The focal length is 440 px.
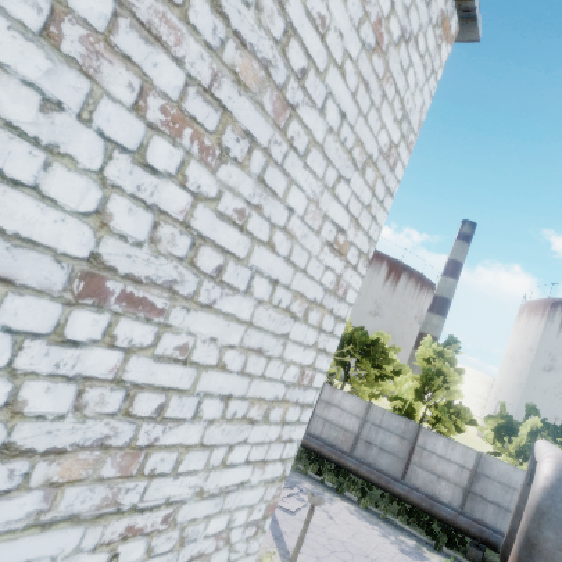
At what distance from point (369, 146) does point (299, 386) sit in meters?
3.20

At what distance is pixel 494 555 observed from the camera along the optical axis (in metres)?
18.1

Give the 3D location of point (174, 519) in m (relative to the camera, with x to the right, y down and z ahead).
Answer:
(-1.02, 2.33, 4.38)

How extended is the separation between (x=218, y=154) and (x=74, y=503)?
2847mm

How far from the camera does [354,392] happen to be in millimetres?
27937

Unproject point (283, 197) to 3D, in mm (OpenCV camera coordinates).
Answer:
(43, -823, 4437)

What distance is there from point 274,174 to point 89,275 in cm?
195

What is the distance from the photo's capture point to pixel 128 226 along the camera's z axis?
10.3 feet

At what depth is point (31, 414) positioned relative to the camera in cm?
294

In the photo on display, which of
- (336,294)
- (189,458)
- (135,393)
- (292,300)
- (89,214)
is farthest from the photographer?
(336,294)

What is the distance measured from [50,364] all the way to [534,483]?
5713mm

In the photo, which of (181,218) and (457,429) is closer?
(181,218)

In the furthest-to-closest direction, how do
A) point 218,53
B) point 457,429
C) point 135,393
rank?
point 457,429, point 135,393, point 218,53

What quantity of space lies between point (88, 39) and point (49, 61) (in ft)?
0.89

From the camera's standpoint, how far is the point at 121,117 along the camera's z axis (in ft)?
9.50

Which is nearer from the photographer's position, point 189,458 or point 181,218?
point 181,218

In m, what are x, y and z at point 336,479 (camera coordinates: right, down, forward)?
(2.69, 9.42, 20.73)

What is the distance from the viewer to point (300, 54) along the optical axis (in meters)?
4.08

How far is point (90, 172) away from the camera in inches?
112

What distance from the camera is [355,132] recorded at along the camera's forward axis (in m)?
5.22

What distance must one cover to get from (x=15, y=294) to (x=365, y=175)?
4.24 m

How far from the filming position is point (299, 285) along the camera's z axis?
16.7 feet

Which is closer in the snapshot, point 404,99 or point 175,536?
point 175,536
